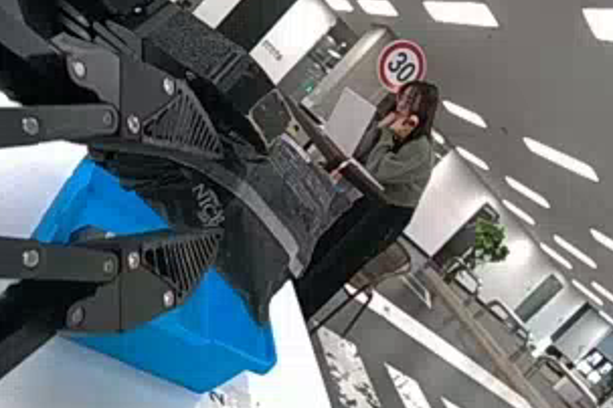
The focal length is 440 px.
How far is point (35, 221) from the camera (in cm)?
45.6
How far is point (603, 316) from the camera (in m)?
6.601
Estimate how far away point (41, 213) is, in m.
0.473
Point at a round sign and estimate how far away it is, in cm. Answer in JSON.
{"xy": [403, 55], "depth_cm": 370.5}
